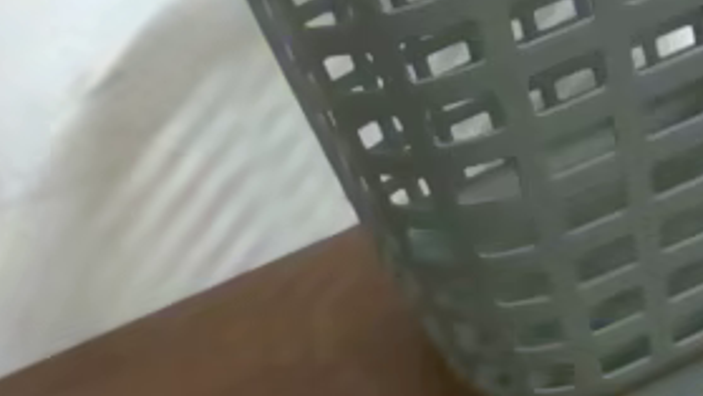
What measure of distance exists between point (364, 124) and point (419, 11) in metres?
0.048

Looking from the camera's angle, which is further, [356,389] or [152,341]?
[152,341]

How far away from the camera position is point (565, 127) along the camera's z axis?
0.251 m

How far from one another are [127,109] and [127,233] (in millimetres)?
90

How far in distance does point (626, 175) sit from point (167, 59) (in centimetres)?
38.3

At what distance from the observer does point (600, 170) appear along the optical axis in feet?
0.858

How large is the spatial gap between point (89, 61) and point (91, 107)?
0.099 feet

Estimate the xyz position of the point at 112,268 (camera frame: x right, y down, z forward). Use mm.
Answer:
(-176, 53, 606)

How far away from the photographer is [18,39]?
0.550m

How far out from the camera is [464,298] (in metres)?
0.295

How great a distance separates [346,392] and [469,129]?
223 mm

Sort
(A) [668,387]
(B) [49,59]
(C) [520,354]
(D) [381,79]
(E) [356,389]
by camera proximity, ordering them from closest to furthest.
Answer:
(D) [381,79] → (C) [520,354] → (A) [668,387] → (E) [356,389] → (B) [49,59]

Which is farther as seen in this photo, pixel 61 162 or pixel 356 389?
pixel 61 162

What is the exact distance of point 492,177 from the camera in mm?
269

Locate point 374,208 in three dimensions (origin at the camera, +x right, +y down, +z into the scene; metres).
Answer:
(0.008, 0.004, 0.299)

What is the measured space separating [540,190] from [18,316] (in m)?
0.468

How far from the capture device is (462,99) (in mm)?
249

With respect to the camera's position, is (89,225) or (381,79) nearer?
(381,79)

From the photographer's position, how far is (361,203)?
1.048 ft

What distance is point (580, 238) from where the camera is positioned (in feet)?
0.894

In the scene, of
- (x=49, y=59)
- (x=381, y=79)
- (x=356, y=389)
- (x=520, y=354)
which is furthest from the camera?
(x=49, y=59)

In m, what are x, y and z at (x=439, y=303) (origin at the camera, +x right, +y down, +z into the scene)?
(0.034, 0.041, 0.310)

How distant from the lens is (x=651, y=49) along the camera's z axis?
25.5cm
